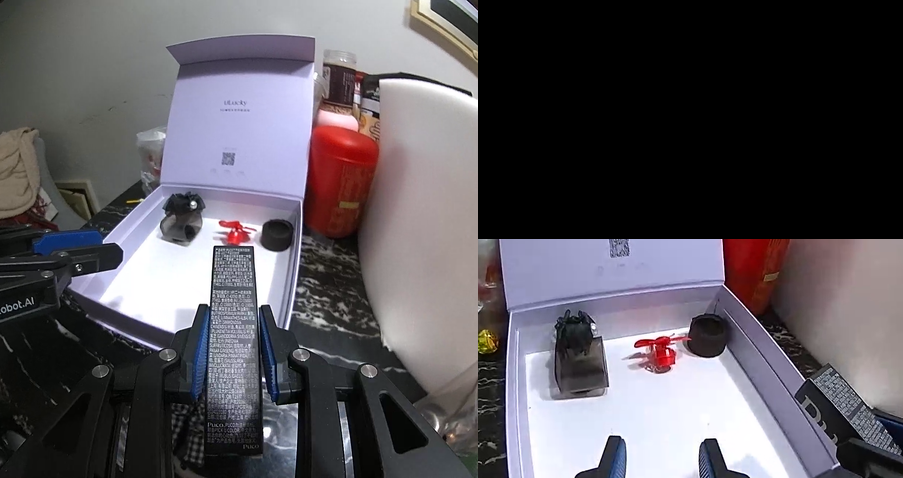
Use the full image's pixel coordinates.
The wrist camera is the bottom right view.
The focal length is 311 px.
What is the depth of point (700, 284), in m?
0.32
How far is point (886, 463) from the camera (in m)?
0.11
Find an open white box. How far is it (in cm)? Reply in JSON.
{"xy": [781, 372], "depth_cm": 25.6}
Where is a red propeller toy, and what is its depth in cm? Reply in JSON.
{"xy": [658, 352], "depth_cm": 29.3}
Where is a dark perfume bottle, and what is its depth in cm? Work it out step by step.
Position in the image: (580, 362)
Opposite edges: (572, 313), (583, 393)
Size in pixels = √((583 − 572)² + (393 − 313)²) = 81 px
Actual size ≈ 7.0 cm
Depth = focal length × actual size / size in pixels = 311 × 7.0 / 81 = 26.9 cm
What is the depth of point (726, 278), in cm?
33.9
